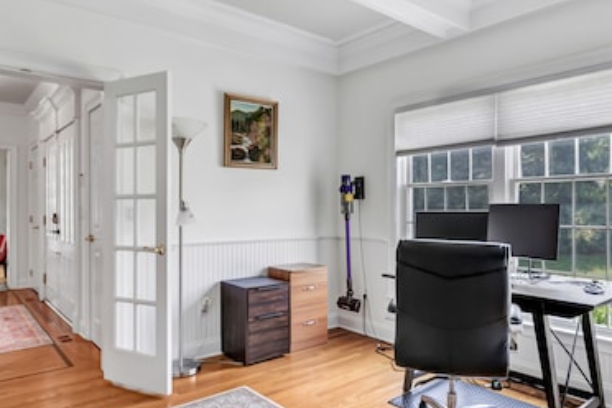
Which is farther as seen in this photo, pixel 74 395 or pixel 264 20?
pixel 264 20

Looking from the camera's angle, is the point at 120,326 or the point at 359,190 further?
the point at 359,190

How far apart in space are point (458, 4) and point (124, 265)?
9.63ft

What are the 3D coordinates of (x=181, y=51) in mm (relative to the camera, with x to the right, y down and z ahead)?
(-921, -1148, 3838)

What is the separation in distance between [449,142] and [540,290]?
5.34 feet

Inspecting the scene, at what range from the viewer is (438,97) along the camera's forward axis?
3.77m

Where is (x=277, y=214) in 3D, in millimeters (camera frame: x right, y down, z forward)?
(-238, 105, 4362)

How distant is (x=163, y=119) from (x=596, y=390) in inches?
122

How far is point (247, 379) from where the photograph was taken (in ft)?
11.0

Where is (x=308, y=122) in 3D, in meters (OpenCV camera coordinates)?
(0.05, -0.76, 4.58)

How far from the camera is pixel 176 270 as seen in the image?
3.77m

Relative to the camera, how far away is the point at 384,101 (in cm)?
427

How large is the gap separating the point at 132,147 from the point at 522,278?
2692mm

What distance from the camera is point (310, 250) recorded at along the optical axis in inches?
180

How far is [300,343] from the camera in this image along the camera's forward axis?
3.96 m

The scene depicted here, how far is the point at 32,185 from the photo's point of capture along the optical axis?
7.11m

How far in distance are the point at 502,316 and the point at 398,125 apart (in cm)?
242

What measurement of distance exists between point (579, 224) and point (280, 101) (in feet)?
8.76

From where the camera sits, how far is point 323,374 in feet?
11.1

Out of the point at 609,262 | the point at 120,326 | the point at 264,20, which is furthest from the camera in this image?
the point at 264,20

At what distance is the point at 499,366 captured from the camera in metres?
2.02

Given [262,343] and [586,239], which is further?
[262,343]

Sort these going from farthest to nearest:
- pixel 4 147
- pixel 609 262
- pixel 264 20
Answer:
pixel 4 147, pixel 264 20, pixel 609 262
